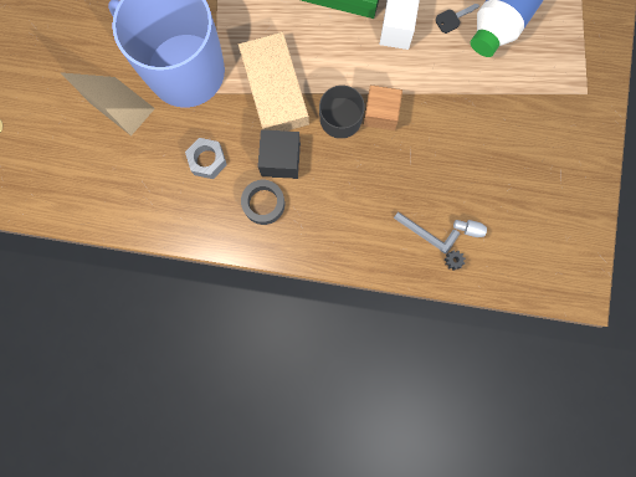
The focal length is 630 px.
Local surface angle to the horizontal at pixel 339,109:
0°
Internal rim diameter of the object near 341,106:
47 millimetres
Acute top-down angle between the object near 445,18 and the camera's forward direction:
64°
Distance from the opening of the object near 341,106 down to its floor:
33 millimetres
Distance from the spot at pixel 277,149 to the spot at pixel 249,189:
55 millimetres
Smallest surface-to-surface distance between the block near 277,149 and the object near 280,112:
4 millimetres
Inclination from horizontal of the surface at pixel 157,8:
88°
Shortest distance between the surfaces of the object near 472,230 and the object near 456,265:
21 millimetres
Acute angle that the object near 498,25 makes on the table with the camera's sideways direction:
55°
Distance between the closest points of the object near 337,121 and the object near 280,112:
13 millimetres
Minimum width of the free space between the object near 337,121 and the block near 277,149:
30 millimetres
